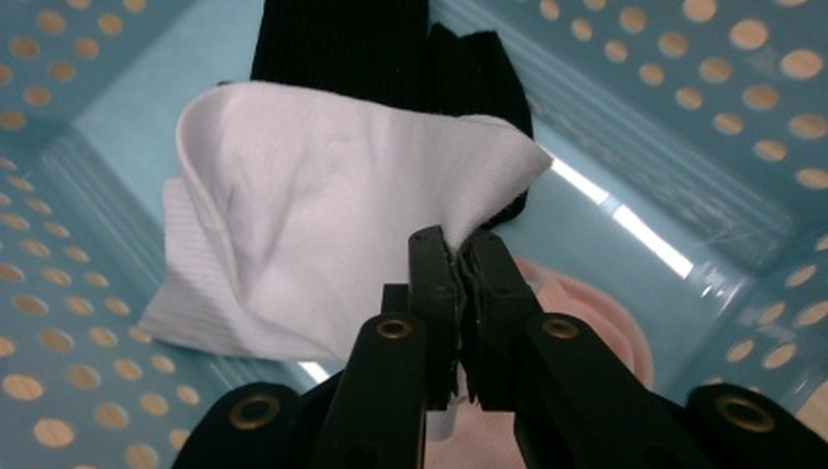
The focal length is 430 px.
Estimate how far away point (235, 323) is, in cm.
16.3
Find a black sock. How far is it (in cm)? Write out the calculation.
Position in the image: (354, 43)
Edges: (258, 41), (420, 55)
Apparent span = √((420 - 258)² + (55 - 41)²) = 163 px
Actual span ≈ 6.5 cm
Depth = focal length × actual span / apparent span = 430 × 6.5 / 163 = 17.1 cm
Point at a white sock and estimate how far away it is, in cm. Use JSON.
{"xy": [295, 219], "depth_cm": 15.9}
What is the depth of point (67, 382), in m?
0.115
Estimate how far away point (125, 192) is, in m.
0.193
